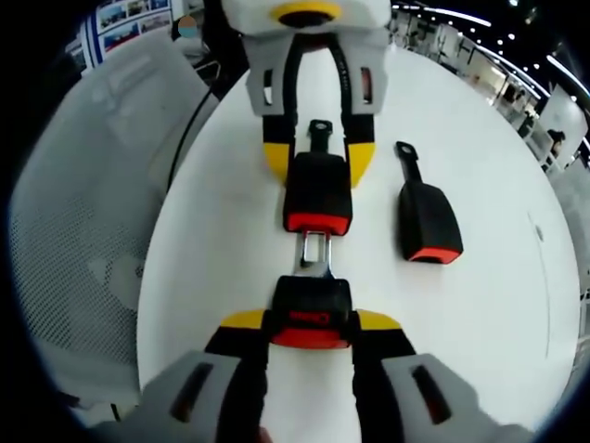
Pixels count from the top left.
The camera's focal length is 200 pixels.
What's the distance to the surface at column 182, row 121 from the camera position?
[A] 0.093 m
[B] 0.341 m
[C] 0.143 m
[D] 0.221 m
D

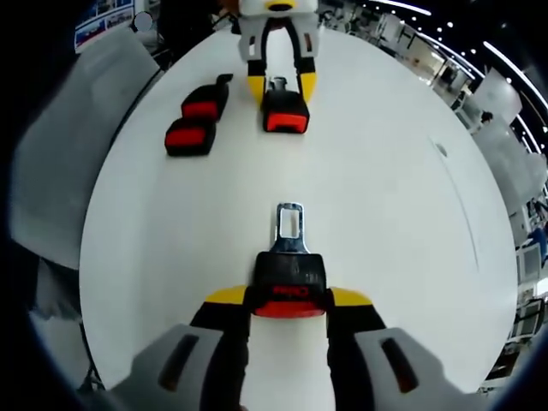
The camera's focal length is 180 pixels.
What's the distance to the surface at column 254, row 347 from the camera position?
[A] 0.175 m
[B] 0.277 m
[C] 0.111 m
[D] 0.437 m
C

